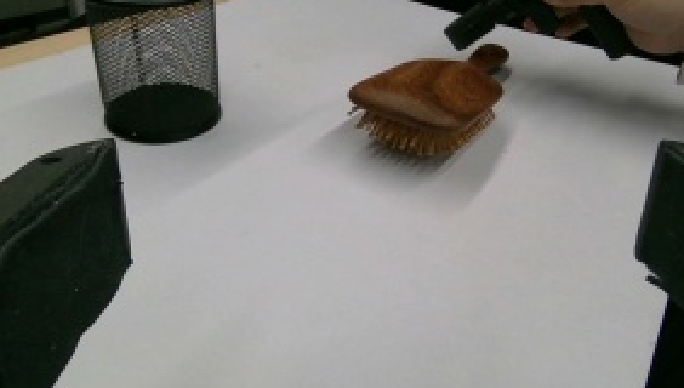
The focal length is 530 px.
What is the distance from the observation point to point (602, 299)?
27.1cm

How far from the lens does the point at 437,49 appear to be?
1.771 ft

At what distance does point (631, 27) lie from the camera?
0.401 meters

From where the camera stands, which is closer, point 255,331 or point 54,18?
point 255,331

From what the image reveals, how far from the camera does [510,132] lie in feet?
1.334

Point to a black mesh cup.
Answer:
(154, 49)

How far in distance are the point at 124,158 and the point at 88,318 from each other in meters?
0.285

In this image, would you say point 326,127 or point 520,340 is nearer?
point 520,340

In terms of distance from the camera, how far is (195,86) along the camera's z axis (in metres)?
0.354

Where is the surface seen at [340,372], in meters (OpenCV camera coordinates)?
(0.000, 0.075, 0.229)

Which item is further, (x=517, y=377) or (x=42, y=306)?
(x=517, y=377)

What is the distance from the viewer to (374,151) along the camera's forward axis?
0.372 meters

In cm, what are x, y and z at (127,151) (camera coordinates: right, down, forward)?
(-14.3, -2.9, 35.2)

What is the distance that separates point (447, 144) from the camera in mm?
346

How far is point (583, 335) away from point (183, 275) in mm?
196

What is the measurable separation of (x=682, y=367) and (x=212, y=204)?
252 millimetres

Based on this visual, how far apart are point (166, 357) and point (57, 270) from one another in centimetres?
17.0

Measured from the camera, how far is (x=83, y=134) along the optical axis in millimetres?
365

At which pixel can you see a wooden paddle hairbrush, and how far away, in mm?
[423, 95], 332 mm
